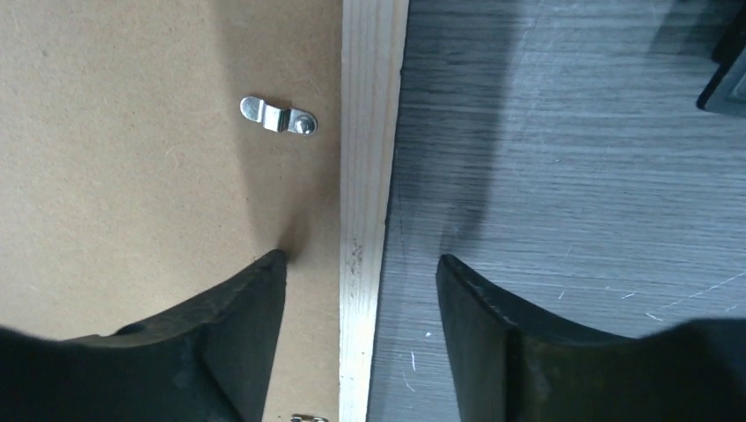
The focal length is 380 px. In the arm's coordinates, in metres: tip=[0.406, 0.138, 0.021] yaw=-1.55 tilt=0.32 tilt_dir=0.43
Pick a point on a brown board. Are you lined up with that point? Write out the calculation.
Brown board: pixel (157, 191)
Where the gripper would land: (360, 261)
Error right in the picture ~ -0.075 m
Error up in the picture ~ 0.028 m
Picture right, in the arm's axes = (cos(yaw), sin(yaw)) = (cos(-1.55), sin(-1.55)) = (0.021, -1.000)
Picture up, in the arm's axes = (-sin(yaw), cos(yaw)) = (1.000, 0.021)
Move = error right * picture right + error up * picture up = -0.075 * (0.021, -1.000) + 0.028 * (1.000, 0.021) = (0.026, 0.076) m
Goal = tip + move = (0.406, 0.138) + (0.026, 0.076) = (0.432, 0.214) m
Distance to move = sqrt(0.026**2 + 0.076**2) = 0.080 m
Lined up (within 0.02 m)? 0.080 >= 0.02, so no
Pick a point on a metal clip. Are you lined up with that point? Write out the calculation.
Metal clip: pixel (294, 120)
Where the gripper would land: (360, 261)
Error right in the picture ~ -0.019 m
Error up in the picture ~ 0.057 m
Picture right, in the arm's axes = (cos(yaw), sin(yaw)) = (cos(-1.55), sin(-1.55)) = (0.021, -1.000)
Picture up, in the arm's axes = (-sin(yaw), cos(yaw)) = (1.000, 0.021)
Move = error right * picture right + error up * picture up = -0.019 * (0.021, -1.000) + 0.057 * (1.000, 0.021) = (0.057, 0.020) m
Goal = tip + move = (0.406, 0.138) + (0.057, 0.020) = (0.463, 0.158) m
Distance to move = sqrt(0.057**2 + 0.020**2) = 0.060 m
Lined up (within 0.02 m)? 0.060 >= 0.02, so no
